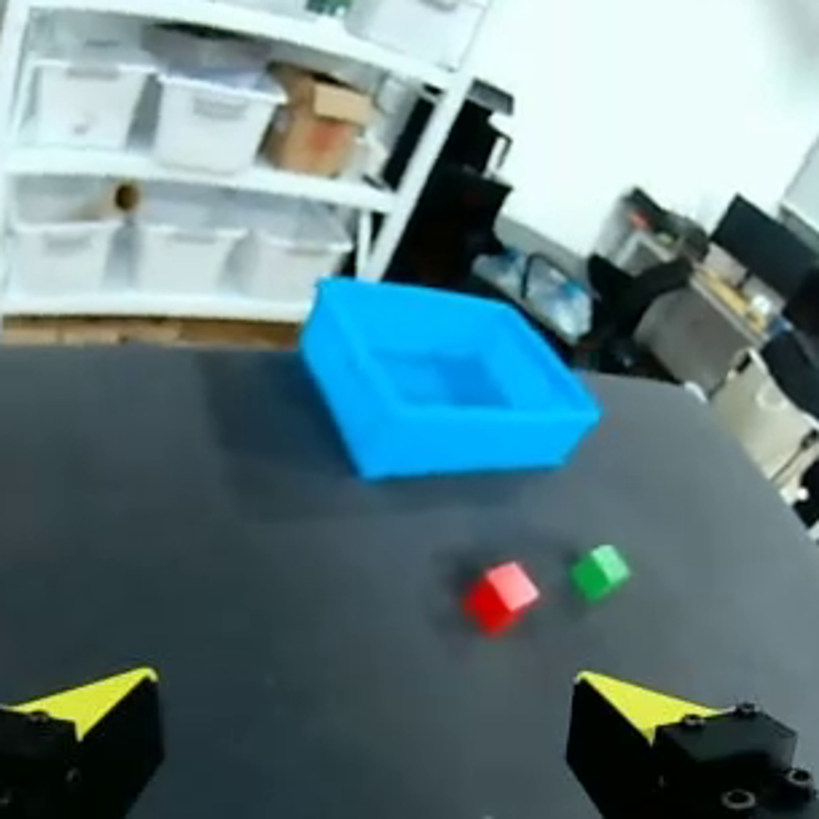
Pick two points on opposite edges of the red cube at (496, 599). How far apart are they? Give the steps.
True size ≈ 4.6 cm
Edges: (475, 621), (524, 572)
Apparent size = √((524 - 475)² + (621 - 572)²) = 69 px
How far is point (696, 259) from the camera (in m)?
2.502
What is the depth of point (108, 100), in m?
1.010
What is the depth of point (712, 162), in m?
2.243
